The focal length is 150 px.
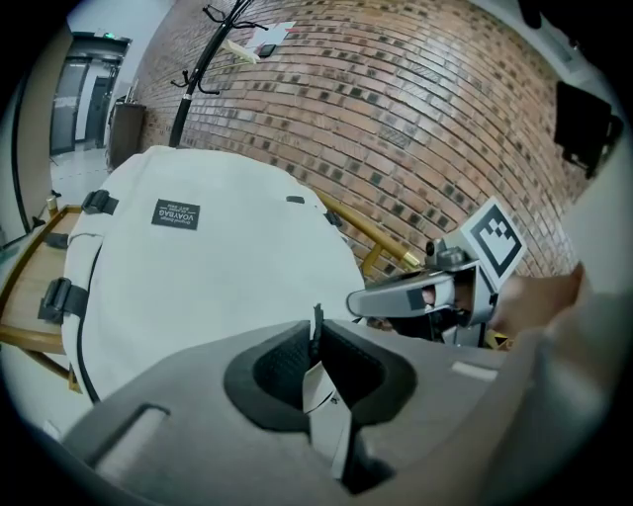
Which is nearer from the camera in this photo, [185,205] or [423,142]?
[185,205]

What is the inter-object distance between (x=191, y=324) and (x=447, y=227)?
774 mm

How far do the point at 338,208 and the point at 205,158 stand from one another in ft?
0.979

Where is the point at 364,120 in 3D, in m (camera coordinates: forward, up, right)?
(0.463, 0.518, 0.192)

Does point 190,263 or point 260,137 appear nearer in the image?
point 190,263

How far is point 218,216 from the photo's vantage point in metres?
0.138

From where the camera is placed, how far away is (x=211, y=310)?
95 mm

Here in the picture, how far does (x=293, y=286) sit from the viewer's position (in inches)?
5.68

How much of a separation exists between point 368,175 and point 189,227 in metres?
0.605

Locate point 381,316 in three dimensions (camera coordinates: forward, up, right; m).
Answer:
(0.136, -0.067, 0.066)

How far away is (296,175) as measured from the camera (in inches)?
24.88

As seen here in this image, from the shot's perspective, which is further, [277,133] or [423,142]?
[277,133]

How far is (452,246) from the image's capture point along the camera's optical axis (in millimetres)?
133

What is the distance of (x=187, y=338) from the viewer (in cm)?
7.6

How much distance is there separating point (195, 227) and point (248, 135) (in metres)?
0.809

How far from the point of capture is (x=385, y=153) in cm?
48.8

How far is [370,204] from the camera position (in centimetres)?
57.7

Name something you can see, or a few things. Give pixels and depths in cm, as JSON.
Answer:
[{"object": "bag", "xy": [197, 266], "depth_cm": 10.4}]
